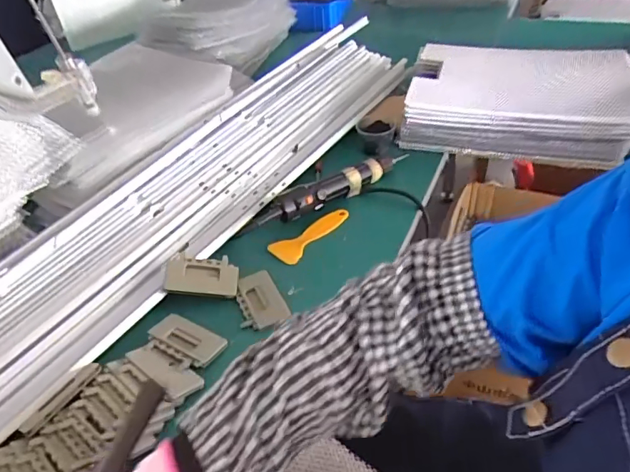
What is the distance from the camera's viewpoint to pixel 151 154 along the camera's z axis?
2.320 ft

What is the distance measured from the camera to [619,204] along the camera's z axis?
10.12 inches

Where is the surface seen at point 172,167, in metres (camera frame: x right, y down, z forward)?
(-0.204, -0.097, 0.695)

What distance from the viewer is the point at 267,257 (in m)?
0.658

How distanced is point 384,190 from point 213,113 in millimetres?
310

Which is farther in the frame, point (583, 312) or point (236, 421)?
point (236, 421)

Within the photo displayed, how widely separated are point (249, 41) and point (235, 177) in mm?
405

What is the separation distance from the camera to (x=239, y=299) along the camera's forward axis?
1.961 ft

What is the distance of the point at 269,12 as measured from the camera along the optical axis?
3.049ft

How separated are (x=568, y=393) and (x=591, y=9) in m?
0.920

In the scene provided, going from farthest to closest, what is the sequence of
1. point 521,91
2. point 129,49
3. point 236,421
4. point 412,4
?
point 412,4 > point 129,49 > point 521,91 > point 236,421

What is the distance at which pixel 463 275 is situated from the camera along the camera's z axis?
32.9 centimetres

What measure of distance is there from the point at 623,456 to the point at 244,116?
26.61 inches

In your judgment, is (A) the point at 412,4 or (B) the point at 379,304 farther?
(A) the point at 412,4

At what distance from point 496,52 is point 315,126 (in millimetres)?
309

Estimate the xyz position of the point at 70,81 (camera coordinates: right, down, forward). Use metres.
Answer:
(-0.181, -0.114, 0.358)

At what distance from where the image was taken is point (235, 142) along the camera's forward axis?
74.2 centimetres

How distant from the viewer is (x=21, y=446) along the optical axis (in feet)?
1.468

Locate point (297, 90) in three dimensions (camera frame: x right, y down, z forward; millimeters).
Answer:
(-30, -249, 837)

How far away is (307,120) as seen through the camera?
2.667 ft

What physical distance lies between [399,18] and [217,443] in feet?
3.266

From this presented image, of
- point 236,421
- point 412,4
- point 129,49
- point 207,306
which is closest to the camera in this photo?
point 236,421

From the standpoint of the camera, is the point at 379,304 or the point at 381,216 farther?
the point at 381,216
